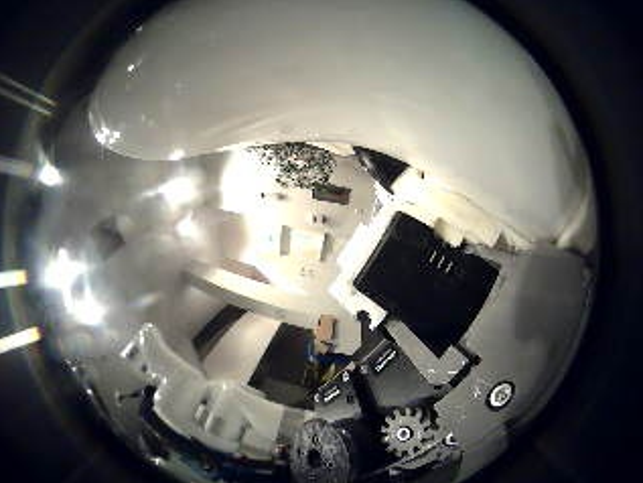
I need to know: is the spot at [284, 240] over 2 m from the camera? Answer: Yep.
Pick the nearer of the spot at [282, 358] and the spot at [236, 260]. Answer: The spot at [282, 358] is closest.
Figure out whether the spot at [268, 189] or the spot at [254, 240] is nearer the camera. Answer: The spot at [268, 189] sits closer.
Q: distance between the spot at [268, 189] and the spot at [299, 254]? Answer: Straight line: 1.51 m.
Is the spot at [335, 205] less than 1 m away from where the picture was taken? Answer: Nope.
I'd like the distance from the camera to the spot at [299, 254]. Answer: It's 3.37 m away.
